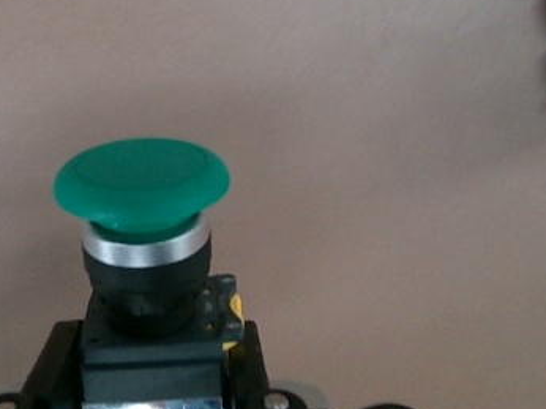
Swinging the camera left or right would put the green-capped button at column 144, row 190 farther from the centre of view. Which is it?
=> right
With the gripper at the image centre, which of its sides is more likely to bump the green-capped button at column 144, row 190, right or left?
=> left
